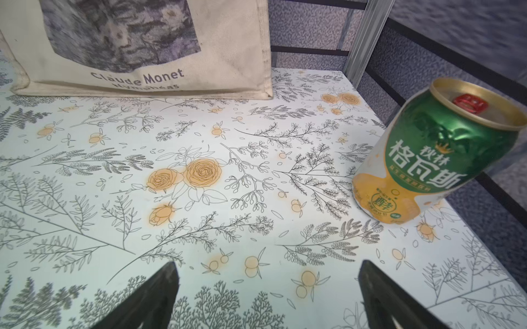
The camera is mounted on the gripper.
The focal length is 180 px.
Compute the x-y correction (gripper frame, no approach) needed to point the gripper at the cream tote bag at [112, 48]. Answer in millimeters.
Aligning the claw with the cream tote bag at [112, 48] in the end effector's frame takes 169 mm left and 105 mm up.
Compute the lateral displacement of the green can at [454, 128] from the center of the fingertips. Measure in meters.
0.113 m right to line up with the green can at [454, 128].
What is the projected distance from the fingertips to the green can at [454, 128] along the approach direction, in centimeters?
Approx. 4.7 cm.
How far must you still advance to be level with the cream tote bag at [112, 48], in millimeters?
Estimated 167 mm.
